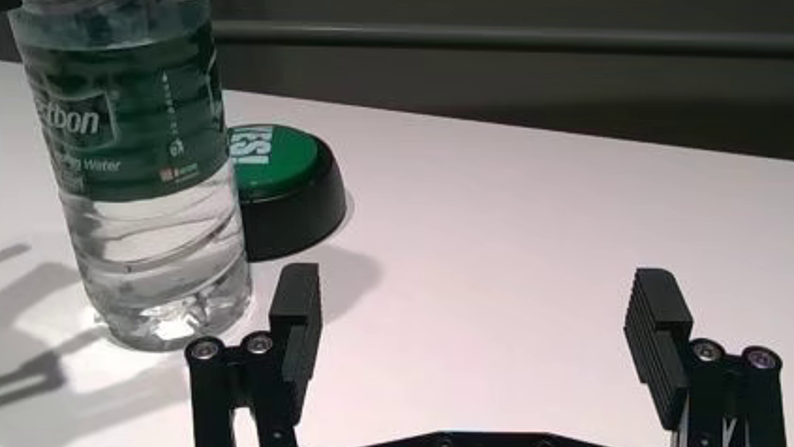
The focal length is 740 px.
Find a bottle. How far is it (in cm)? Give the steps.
Pixel: (124, 57)
Endpoints: (21, 59), (212, 16)
Size in pixels = √((212 - 21)² + (59 - 16)²) = 196 px
Physical size ≈ 6.0 cm
Depth = focal length × physical size / size in pixels = 740 × 6.0 / 196 = 22.7 cm
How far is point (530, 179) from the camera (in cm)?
40.8
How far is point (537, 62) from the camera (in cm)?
94.8
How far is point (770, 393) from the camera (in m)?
0.135
